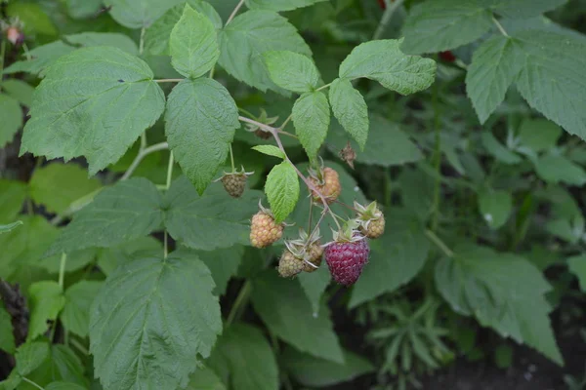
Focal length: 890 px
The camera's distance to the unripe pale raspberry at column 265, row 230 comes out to 41 centimetres.
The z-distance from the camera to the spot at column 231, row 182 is 44 centimetres.
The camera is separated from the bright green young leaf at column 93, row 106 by 42 centimetres.
